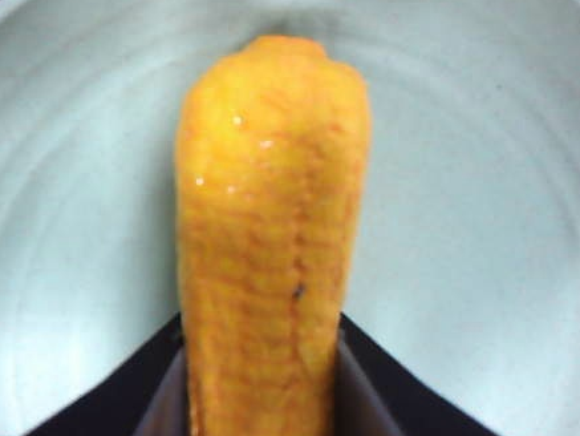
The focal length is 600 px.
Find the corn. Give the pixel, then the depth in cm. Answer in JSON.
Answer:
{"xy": [270, 269], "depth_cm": 10.7}

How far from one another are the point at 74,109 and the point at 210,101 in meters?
0.04

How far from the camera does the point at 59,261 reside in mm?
135

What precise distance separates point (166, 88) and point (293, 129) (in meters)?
0.04

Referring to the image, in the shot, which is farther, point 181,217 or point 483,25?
point 483,25

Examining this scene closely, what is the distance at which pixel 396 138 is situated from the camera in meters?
0.15

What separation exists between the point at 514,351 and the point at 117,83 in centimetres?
12.0

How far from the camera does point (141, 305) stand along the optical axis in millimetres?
141

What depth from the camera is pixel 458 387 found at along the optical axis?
0.522 feet

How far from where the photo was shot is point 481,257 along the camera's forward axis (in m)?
0.15

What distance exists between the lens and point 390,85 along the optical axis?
0.472ft

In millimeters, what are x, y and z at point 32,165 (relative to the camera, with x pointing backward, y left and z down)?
(-128, 56, -11)

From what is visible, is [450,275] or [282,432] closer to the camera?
[282,432]

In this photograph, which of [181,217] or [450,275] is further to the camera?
[450,275]

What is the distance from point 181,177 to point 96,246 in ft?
0.12

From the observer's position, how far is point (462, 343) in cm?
15.8

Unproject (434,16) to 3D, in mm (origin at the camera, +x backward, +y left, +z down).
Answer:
(-137, -32, -45)

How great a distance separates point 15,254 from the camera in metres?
0.13
